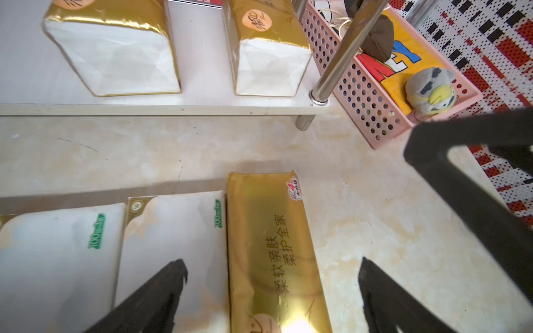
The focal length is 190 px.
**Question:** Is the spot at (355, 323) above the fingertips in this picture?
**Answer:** nope

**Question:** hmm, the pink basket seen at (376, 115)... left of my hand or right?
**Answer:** right

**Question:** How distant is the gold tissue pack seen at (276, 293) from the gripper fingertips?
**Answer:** 70mm

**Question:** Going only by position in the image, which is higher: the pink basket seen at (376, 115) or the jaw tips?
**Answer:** the pink basket seen at (376, 115)

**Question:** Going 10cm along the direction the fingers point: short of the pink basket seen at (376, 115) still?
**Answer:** yep

